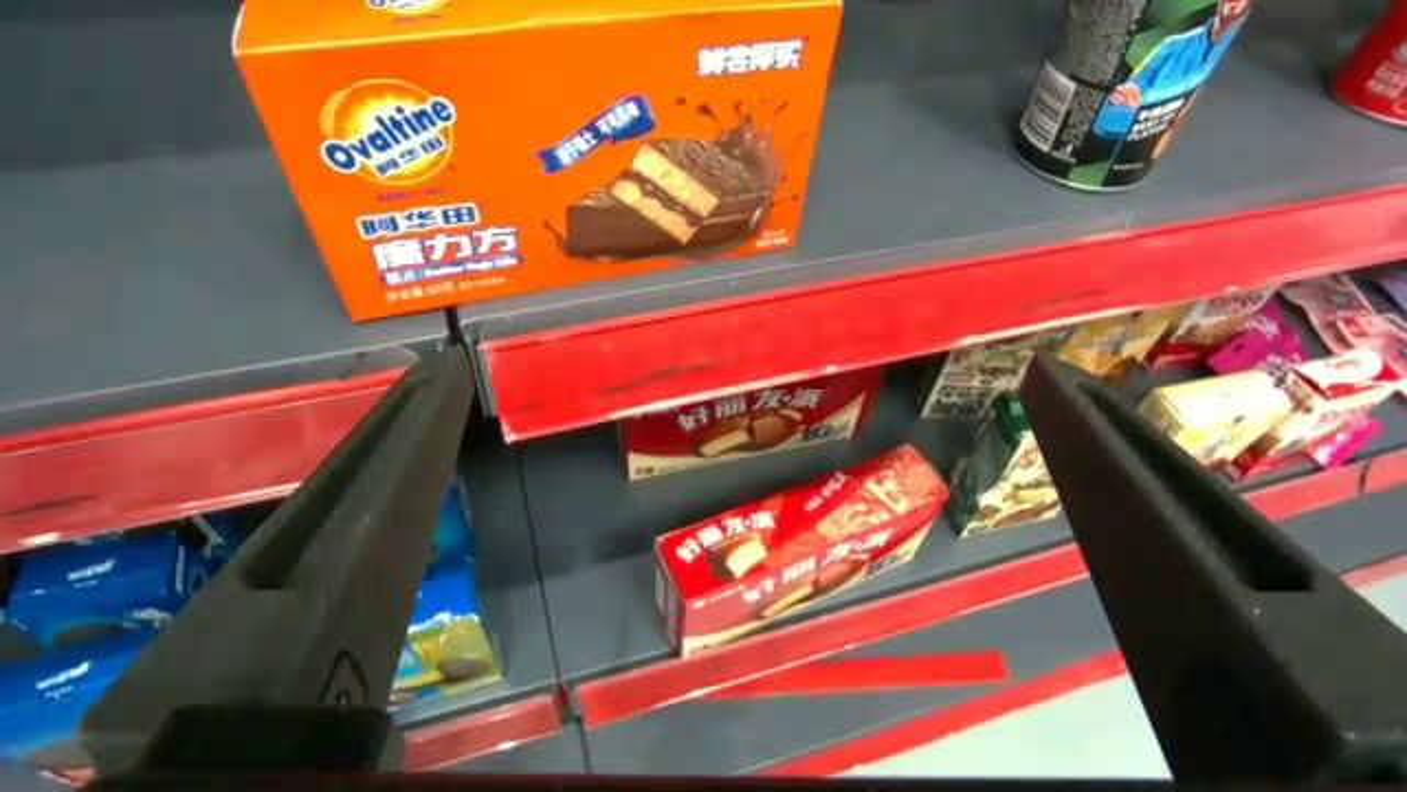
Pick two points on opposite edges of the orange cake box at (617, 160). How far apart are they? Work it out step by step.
Physical size ≈ 18.0 cm
Endpoints: (280, 160), (810, 160)
Apparent size = 810 - 280 = 530 px
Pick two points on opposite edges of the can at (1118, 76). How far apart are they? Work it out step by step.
Physical size ≈ 6.5 cm
Endpoints: (1055, 50), (1189, 106)
Apparent size = √((1189 - 1055)² + (106 - 50)²) = 145 px
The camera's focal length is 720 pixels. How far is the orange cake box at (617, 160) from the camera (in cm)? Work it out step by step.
Depth = focal length · physical size / apparent size = 720 · 18.0 / 530 = 24.5 cm
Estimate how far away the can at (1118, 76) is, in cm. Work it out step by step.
Depth = focal length · physical size / apparent size = 720 · 6.5 / 145 = 32.3 cm
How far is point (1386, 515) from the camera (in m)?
0.891
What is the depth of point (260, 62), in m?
0.198
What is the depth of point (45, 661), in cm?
46.6
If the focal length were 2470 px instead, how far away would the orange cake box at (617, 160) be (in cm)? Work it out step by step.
Depth = focal length · physical size / apparent size = 2470 · 18.0 / 530 = 83.9 cm
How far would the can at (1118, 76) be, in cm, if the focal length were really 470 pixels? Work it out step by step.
Depth = focal length · physical size / apparent size = 470 · 6.5 / 145 = 21.1 cm
